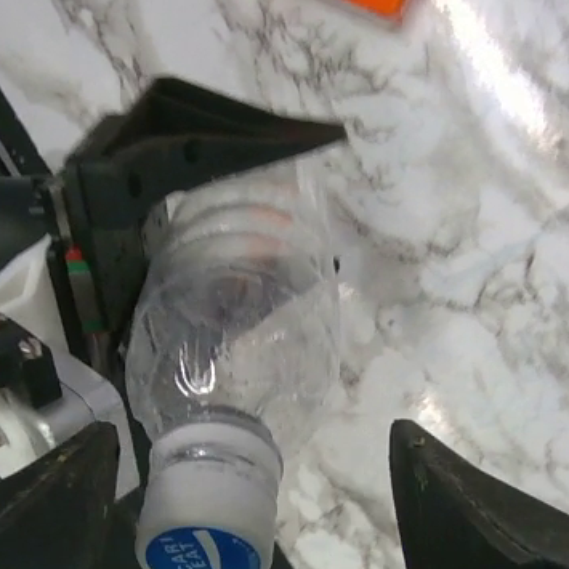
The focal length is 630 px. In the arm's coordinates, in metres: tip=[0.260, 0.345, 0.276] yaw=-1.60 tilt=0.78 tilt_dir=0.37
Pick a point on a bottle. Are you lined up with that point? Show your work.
Bottle: at (233, 347)
Spot straight below the gripper: (252, 432)
Gap right in the image ≈ -0.012 m
Gap up in the image ≈ 0.018 m
Image right, in the arm's axes = (cos(yaw), sin(yaw)) = (cos(-1.60), sin(-1.60)) = (-0.029, -1.000)
Image up, in the arm's axes = (-sin(yaw), cos(yaw)) = (1.000, -0.029)
Move = gap right × image right + gap up × image up = -0.012 × (-0.029, -1.000) + 0.018 × (1.000, -0.029) = (0.018, 0.011) m
Goal = tip + move = (0.260, 0.345) + (0.018, 0.011) = (0.278, 0.356) m
Distance to move = √(0.018² + 0.011²) = 0.021 m
Lined up (within 0.02 m)? 0.021 ≥ 0.02, so no
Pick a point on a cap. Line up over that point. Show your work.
Cap: at (207, 521)
Spot straight below the gripper: (252, 432)
Gap right in the image ≈ 0.000 m
Gap up in the image ≈ -0.011 m
Image right, in the arm's axes = (cos(yaw), sin(yaw)) = (cos(-1.60), sin(-1.60)) = (-0.029, -1.000)
Image up, in the arm's axes = (-sin(yaw), cos(yaw)) = (1.000, -0.029)
Move = gap right × image right + gap up × image up = 0.000 × (-0.029, -1.000) + (-0.011) × (1.000, -0.029) = (-0.011, 0.000) m
Goal = tip + move = (0.260, 0.345) + (-0.011, 0.000) = (0.249, 0.345) m
Distance to move = √((-0.011)² + 0.000²) = 0.011 m
Lined up already (within 0.02 m)? 0.011 < 0.02, so yes
